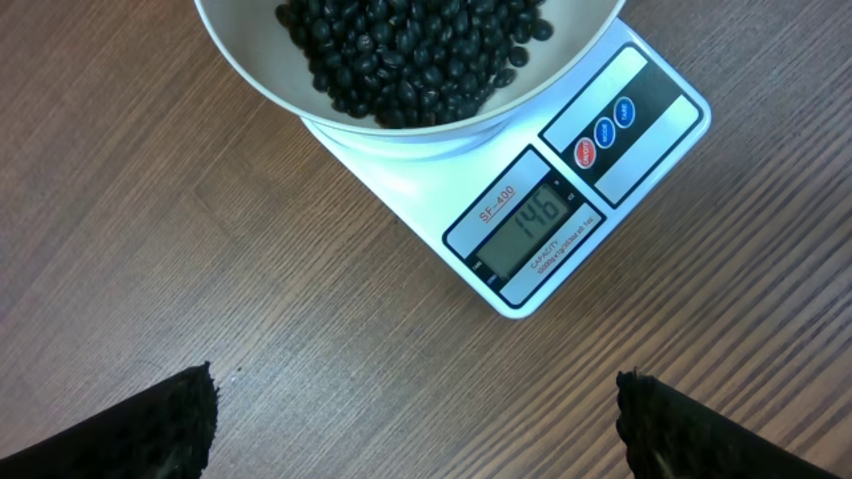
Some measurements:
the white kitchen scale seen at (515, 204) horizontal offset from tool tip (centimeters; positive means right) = 4.6
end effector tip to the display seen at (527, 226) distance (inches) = 5.7
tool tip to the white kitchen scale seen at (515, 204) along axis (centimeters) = 13.8
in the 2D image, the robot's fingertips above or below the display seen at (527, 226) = below
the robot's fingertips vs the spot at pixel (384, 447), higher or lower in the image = higher
